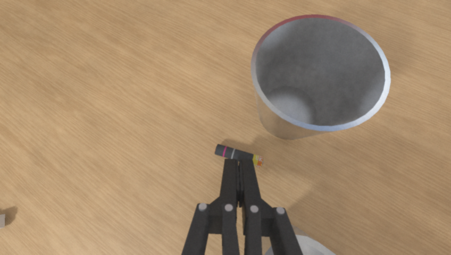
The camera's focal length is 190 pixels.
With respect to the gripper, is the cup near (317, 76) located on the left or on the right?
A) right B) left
A)

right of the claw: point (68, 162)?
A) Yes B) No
B)

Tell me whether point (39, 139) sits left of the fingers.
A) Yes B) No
A)

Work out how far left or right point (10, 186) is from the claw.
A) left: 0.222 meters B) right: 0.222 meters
A)

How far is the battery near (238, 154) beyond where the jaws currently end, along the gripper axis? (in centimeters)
1.7 centimeters

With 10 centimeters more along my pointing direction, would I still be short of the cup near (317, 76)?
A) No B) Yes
A)

